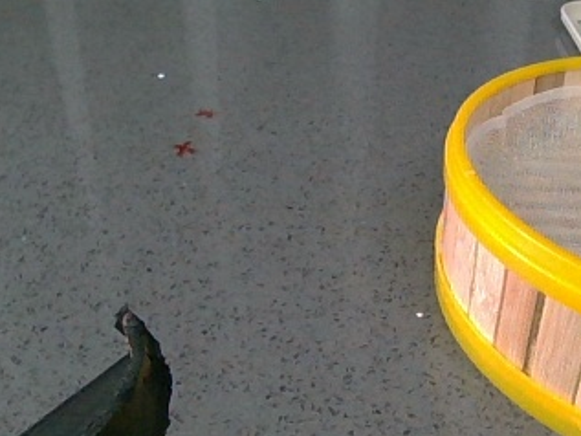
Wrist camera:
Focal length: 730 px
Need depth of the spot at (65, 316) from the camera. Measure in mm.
The camera is 303 mm from the spot at (65, 316).

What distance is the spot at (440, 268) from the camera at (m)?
The depth is 0.292 m.

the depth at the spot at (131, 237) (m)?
Approximately 0.351 m.

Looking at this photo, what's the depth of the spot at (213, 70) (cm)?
53.6 cm.

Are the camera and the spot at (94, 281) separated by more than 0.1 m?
Yes.

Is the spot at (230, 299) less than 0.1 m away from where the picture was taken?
No.

